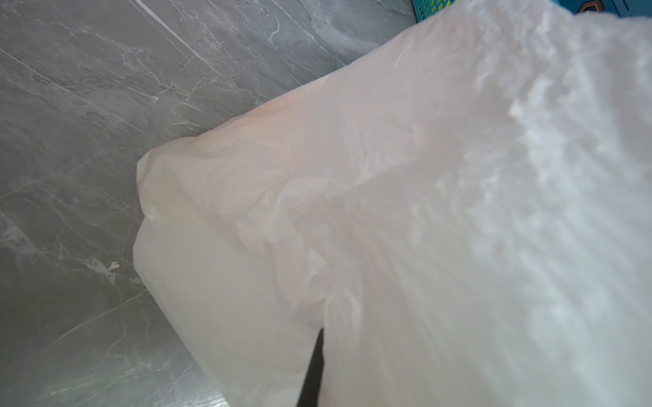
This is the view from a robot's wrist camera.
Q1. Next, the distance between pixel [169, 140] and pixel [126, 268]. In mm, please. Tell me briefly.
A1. Pixel [169, 140] and pixel [126, 268] are 116 mm apart.

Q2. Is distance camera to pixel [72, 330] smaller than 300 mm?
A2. Yes

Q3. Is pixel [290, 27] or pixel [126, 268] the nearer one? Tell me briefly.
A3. For pixel [290, 27] versus pixel [126, 268], closer to the camera is pixel [126, 268].

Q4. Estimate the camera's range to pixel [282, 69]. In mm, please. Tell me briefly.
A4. The camera sees pixel [282, 69] at a depth of 326 mm.

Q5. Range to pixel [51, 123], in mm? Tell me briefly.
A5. Pixel [51, 123] sits 230 mm from the camera.

